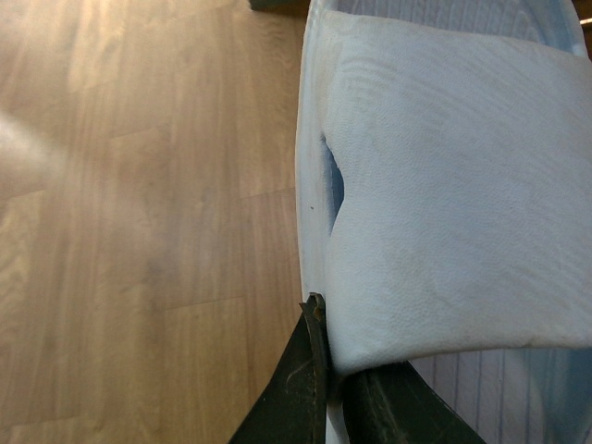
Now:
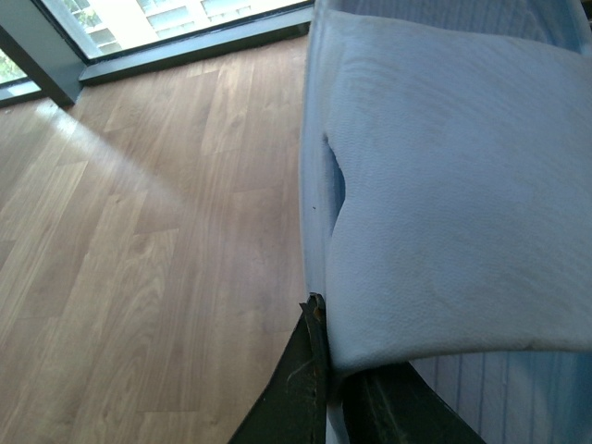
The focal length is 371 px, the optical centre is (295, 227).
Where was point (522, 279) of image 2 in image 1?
moved
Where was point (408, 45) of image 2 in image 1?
moved
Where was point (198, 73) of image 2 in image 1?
out of view
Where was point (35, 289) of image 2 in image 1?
out of view
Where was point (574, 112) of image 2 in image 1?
moved
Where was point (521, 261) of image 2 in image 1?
moved
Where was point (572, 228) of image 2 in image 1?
moved
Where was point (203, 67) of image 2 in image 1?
out of view
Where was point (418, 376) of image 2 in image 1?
on the gripper
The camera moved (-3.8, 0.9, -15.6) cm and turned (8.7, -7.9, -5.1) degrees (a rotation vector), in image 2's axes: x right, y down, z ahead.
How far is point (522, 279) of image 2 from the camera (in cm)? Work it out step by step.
Same point in image 1: it moved, so can't triangulate
Depth by eye ~ 6.6 cm
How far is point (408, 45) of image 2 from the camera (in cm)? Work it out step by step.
Same point in image 1: it moved, so can't triangulate
Depth by eye ~ 9.4 cm
